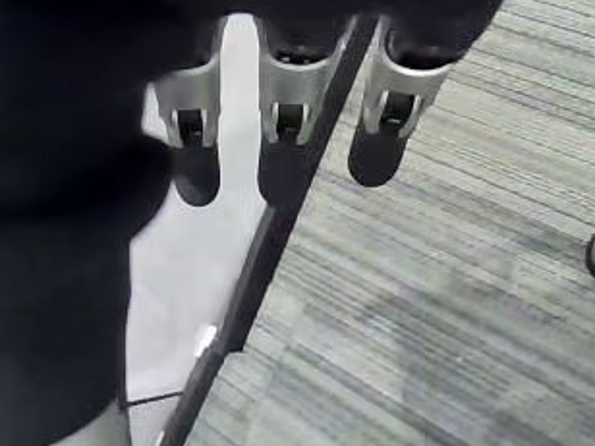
How much distance separates the camera from the spot at (480,288)? Answer: 23.4 inches
For the log: distance between the spot at (480,288) and the spot at (425,334)? Answer: 2.7 inches
the depth at the spot at (350,223)? Answer: 25.8 inches
Please tell me the depth of the spot at (570,122) as seen from the camera. Answer: 23.5 inches
How far would I have to move to get from the spot at (570,122) to the spot at (362,246) in a straight line? Answer: 8.6 inches
What distance is the spot at (487,62) from the camera at? Answer: 24.9 inches
